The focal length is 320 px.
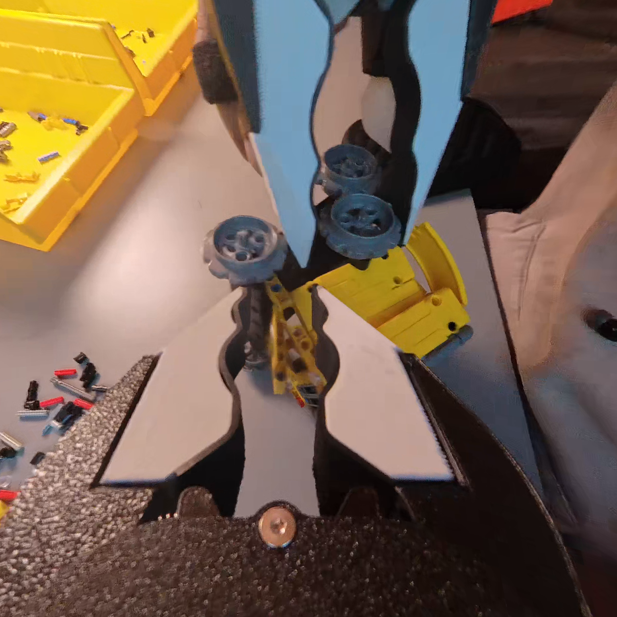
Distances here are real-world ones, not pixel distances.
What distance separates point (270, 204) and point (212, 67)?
21.5cm

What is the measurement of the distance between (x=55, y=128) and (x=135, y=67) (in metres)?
0.14

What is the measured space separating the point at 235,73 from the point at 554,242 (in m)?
0.31

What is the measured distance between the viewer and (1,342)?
0.26 meters

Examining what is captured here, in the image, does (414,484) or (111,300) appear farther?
(111,300)

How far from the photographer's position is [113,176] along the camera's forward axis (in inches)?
14.14

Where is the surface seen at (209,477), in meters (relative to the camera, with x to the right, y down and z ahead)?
(-0.021, 0.036, 0.065)

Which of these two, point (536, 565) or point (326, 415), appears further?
point (326, 415)

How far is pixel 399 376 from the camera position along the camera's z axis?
89 mm

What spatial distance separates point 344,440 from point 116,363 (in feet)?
0.83

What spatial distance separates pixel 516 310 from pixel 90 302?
14.92 inches

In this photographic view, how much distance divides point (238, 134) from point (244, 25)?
0.06 meters

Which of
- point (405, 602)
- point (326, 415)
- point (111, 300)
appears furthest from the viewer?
point (111, 300)

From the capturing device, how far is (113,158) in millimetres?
361

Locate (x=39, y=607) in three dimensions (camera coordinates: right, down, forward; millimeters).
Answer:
(-37, 41, 39)

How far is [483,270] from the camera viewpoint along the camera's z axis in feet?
1.01

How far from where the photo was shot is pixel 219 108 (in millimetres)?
152

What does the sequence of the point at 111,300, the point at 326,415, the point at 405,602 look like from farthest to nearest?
1. the point at 111,300
2. the point at 326,415
3. the point at 405,602

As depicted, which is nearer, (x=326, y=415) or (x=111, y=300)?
(x=326, y=415)

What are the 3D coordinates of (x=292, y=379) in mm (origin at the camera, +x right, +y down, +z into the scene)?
(-10, 41, 183)

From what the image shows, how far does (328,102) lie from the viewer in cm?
42.3

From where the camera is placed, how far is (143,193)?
13.70 inches

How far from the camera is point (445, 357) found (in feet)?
0.88
